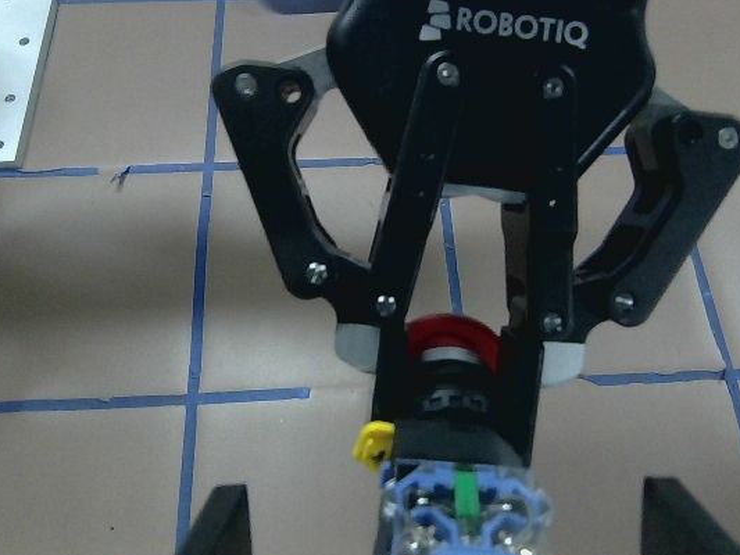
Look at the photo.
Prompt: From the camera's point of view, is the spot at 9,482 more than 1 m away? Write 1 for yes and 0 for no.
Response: 0

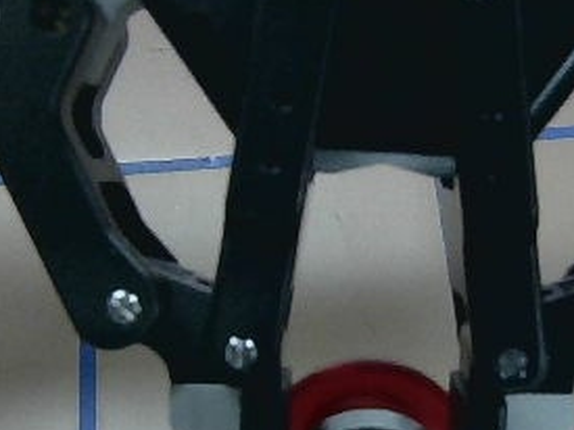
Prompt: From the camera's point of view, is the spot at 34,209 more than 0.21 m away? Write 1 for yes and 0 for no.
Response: 0

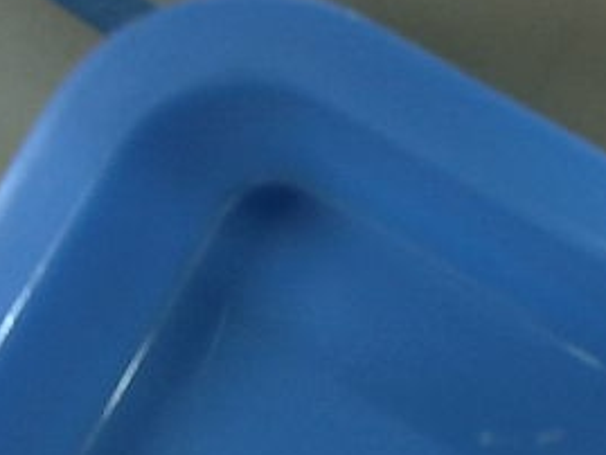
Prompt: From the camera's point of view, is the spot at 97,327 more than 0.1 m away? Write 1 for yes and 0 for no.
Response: 1

